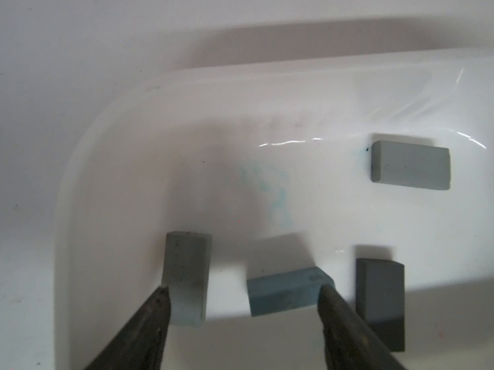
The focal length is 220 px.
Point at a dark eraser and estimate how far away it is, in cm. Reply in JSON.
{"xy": [379, 302], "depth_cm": 12.5}
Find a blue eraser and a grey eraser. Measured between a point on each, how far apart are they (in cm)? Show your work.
Blue eraser: pixel (286, 293), depth ≈ 11.6 cm
Grey eraser: pixel (187, 277), depth ≈ 11.8 cm
Offset in the image plane ≈ 5.2 cm
Depth offset = 11.8 − 11.6 = 0.2 cm
Straight-line distance = √(offset in the image plane² + depth offset²) = √(5.2² + 0.2²) = 5.2 cm
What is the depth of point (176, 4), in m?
0.154
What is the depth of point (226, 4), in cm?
15.6
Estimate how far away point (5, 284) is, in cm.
13.0
